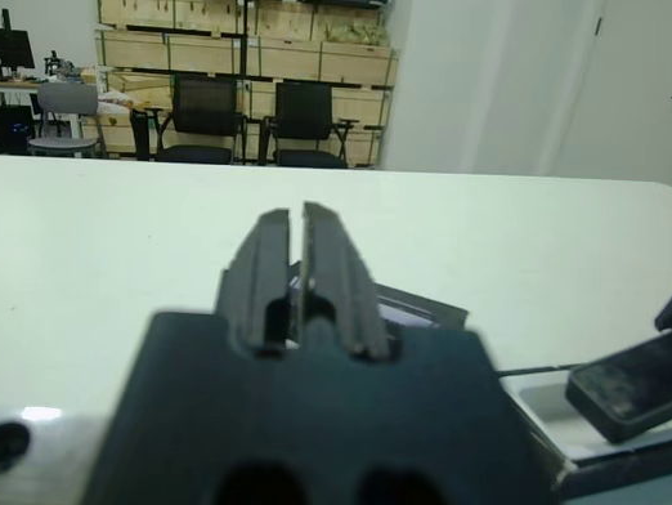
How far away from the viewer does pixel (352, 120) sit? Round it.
286 cm.

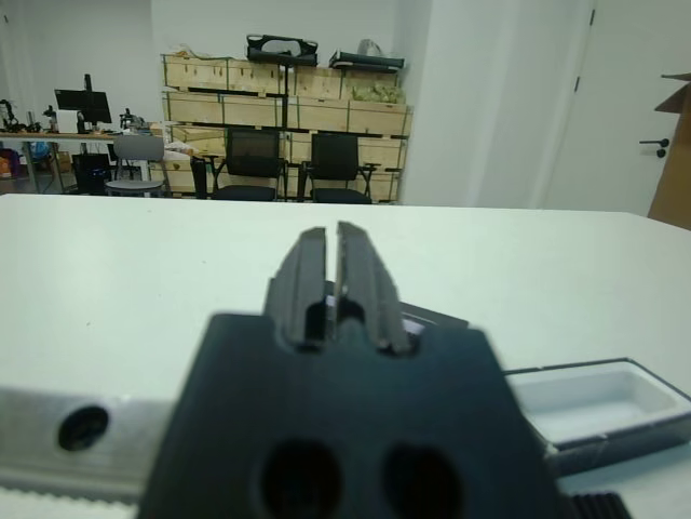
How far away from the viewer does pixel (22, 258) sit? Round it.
33 cm.

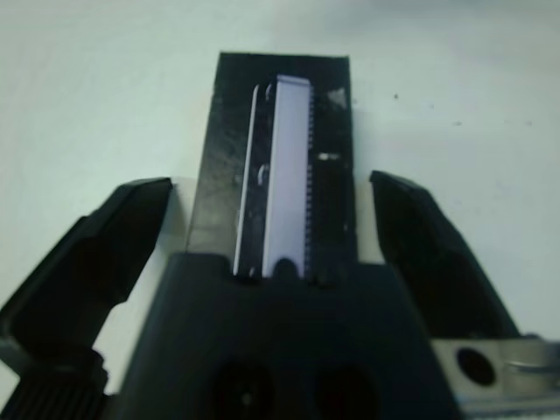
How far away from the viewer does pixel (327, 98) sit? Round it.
9 cm.

